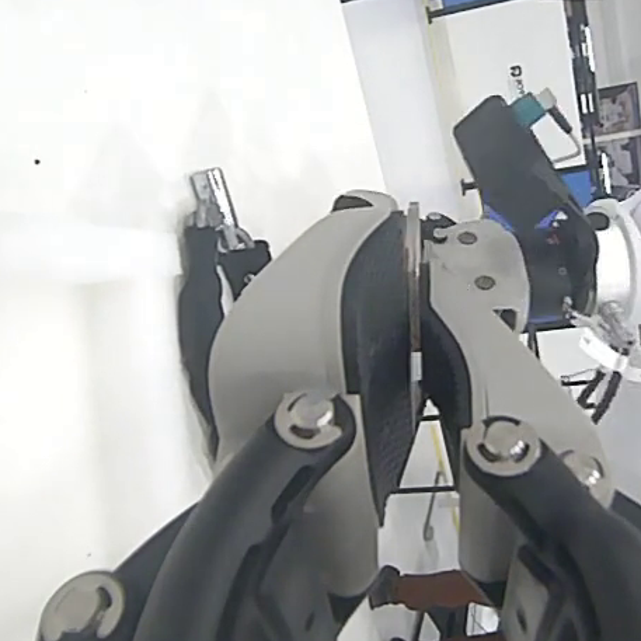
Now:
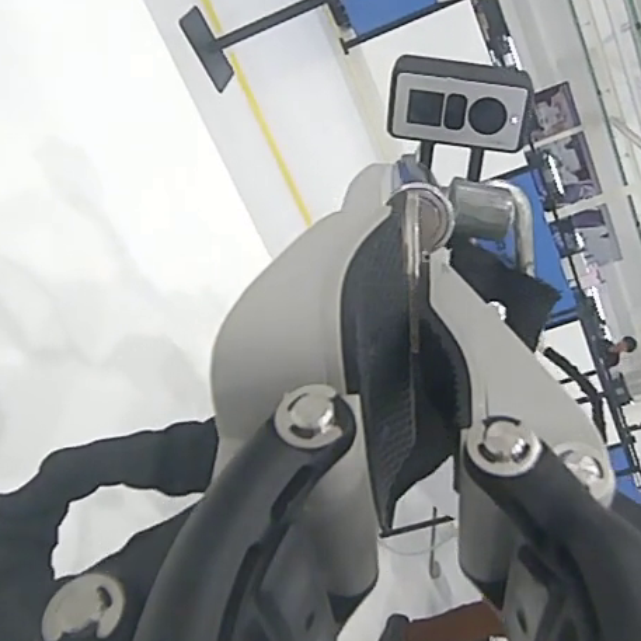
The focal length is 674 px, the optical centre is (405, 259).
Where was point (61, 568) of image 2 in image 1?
hidden
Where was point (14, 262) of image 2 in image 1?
[269, 244]
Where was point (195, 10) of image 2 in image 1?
out of view
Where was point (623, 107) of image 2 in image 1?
out of view
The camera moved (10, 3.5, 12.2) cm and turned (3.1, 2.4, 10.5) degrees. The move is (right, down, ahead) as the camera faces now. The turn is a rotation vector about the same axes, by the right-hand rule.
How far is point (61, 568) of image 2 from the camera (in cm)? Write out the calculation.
In image 1: hidden, so can't triangulate
Estimated depth ≈ 33.3 cm
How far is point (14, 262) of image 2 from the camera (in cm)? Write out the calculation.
In image 1: (269, 244)
Lens distortion: too large to triangulate
Estimated depth ≈ 36.9 cm
